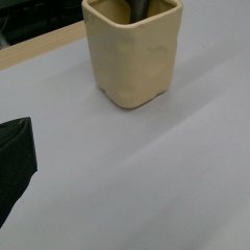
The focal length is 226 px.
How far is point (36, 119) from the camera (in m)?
0.270
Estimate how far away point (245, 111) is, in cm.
27.1
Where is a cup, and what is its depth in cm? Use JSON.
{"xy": [135, 53], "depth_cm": 21.2}
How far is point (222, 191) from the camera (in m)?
0.208
